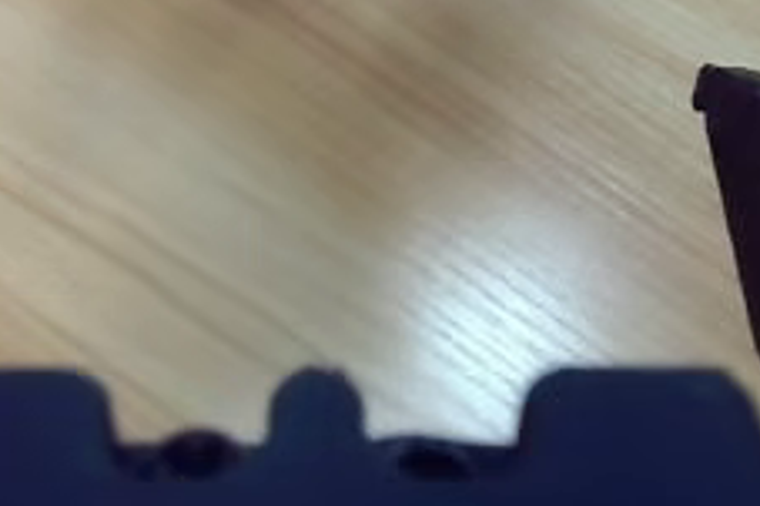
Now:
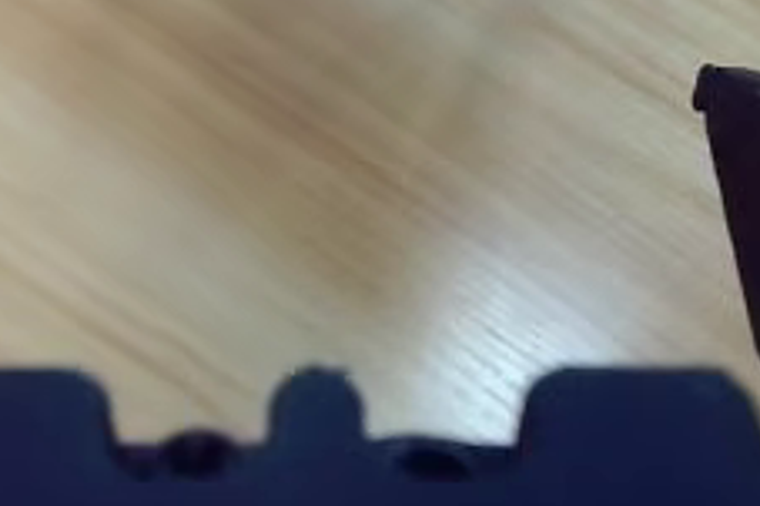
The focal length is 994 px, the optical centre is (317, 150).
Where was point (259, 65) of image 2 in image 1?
out of view
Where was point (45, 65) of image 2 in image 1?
out of view
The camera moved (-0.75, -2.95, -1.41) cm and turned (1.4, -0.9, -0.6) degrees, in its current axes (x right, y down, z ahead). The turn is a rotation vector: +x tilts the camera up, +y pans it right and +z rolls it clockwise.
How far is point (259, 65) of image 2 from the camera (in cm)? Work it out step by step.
In image 1: out of view, so can't triangulate
Depth: about 29.6 cm
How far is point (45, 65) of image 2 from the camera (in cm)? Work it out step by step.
In image 1: out of view, so can't triangulate
Depth: about 30.1 cm
